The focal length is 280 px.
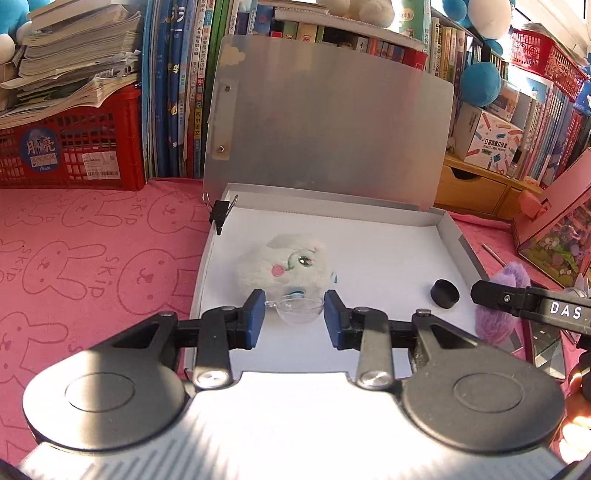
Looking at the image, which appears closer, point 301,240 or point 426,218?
point 301,240

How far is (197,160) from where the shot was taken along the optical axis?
0.352 m

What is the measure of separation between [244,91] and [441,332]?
0.315m

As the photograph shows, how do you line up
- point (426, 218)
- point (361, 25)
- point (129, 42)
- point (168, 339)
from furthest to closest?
point (426, 218)
point (361, 25)
point (129, 42)
point (168, 339)

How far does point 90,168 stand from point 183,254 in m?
0.215

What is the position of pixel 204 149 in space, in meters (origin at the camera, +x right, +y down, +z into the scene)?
(-0.122, -0.110, 0.345)

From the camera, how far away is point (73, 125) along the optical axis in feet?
0.862

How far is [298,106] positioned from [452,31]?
30.1 cm

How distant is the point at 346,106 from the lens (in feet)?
1.053

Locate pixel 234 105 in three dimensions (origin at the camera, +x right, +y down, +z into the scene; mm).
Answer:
(-72, -151, 299)

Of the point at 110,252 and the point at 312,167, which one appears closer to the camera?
the point at 110,252

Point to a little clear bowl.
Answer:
[297,309]

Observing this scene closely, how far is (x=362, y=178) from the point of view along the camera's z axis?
0.360m

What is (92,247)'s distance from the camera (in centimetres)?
24.1

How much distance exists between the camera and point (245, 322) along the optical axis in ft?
0.337

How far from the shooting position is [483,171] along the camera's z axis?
0.391m

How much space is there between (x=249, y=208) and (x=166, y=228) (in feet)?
0.336

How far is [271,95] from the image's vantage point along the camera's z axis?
306 millimetres
